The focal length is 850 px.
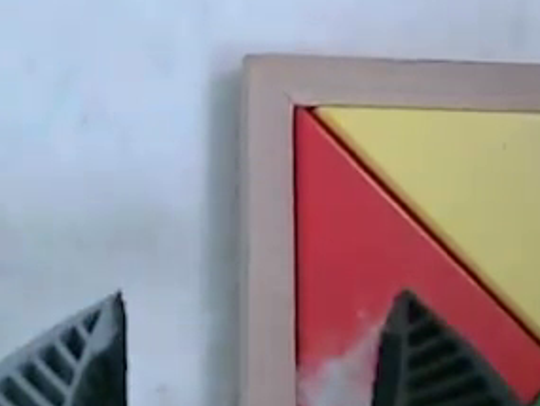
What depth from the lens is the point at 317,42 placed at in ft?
0.58

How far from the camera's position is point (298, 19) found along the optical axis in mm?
176

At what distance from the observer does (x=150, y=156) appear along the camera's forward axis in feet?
0.55

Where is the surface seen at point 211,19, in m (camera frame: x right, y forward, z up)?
(-0.012, 0.173, 0.037)

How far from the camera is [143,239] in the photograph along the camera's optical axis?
16.5cm

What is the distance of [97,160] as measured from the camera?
0.17 m

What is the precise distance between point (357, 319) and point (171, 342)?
0.115ft

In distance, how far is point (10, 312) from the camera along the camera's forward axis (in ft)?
0.52

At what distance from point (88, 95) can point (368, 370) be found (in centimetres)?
7.5

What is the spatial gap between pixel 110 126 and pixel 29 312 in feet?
0.13

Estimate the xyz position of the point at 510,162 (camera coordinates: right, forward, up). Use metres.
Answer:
(0.045, 0.169, 0.008)

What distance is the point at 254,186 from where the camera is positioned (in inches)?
6.34

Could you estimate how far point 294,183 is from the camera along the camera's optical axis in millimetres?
162

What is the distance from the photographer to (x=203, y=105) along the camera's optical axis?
0.17 metres

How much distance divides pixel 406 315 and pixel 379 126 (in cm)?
5.3

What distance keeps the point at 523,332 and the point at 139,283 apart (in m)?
0.07

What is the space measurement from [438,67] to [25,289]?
0.09 metres

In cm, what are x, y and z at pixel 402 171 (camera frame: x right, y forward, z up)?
(2.5, 16.5, 0.6)
